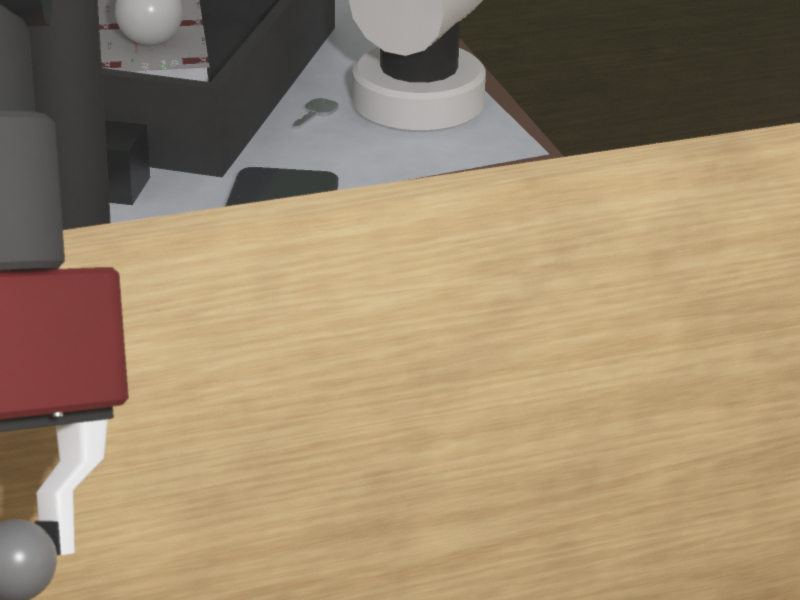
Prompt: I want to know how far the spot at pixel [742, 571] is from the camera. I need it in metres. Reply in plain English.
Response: The depth is 1.17 meters.

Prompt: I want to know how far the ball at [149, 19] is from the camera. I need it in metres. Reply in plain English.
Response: The depth is 1.52 meters.

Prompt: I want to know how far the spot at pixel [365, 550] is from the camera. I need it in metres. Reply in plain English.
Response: The depth is 1.06 meters.

